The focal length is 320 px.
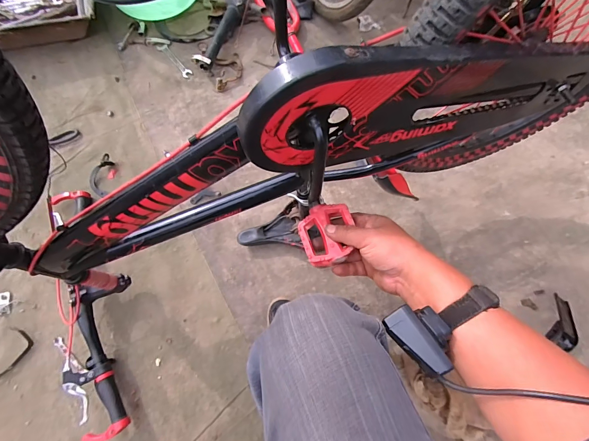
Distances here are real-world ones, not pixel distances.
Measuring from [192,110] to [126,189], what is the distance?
54.2 centimetres

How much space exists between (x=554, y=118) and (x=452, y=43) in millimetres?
446

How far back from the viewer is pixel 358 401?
268mm

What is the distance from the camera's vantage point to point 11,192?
0.32m

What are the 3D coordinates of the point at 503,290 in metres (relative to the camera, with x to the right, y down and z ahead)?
(0.488, 0.163, 0.756)

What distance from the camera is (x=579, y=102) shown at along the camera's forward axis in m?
0.60

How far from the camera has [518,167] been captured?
2.859ft

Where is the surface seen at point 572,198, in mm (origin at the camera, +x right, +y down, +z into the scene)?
(747, -60, 871)

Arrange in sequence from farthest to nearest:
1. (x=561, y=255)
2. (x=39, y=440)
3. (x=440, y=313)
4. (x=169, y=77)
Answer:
(x=169, y=77), (x=561, y=255), (x=39, y=440), (x=440, y=313)

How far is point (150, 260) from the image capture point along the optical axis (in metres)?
0.77

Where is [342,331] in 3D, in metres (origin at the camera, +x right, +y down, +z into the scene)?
(0.043, 0.098, 0.287)

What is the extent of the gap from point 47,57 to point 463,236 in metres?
1.20

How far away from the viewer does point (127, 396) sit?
2.257ft

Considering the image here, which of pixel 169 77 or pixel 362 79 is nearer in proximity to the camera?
pixel 362 79

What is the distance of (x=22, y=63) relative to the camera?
0.86 meters

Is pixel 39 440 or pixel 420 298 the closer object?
pixel 420 298

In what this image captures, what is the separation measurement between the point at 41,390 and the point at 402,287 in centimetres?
79.2

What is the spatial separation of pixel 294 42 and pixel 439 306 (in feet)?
2.83

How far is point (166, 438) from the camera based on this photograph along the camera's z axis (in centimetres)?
67.0

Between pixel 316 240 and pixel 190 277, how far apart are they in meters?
0.44

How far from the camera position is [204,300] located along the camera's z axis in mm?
752

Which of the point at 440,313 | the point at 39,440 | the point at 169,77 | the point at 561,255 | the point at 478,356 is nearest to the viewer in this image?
the point at 478,356

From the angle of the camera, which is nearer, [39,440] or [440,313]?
[440,313]
